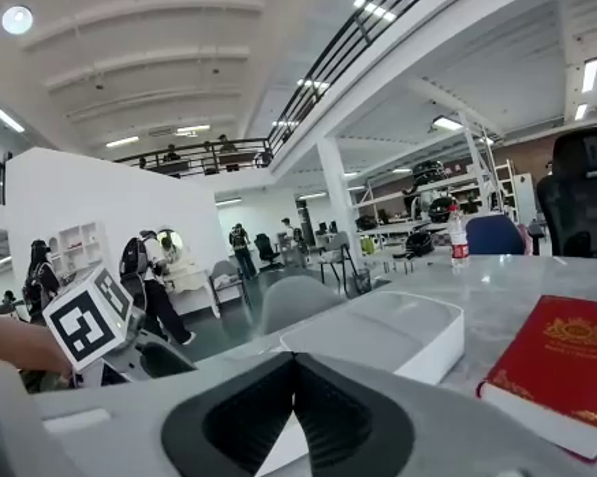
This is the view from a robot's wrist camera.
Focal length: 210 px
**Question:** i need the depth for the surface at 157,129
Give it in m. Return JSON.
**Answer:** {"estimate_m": 5.867}

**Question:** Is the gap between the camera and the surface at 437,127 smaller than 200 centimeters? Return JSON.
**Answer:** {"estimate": false}

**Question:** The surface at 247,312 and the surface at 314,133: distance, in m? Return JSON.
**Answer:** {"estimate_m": 3.094}

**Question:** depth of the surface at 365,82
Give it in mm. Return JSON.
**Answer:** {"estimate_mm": 2125}

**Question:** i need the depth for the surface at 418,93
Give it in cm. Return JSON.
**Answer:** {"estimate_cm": 242.9}

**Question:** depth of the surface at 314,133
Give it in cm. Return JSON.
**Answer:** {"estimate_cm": 330.7}

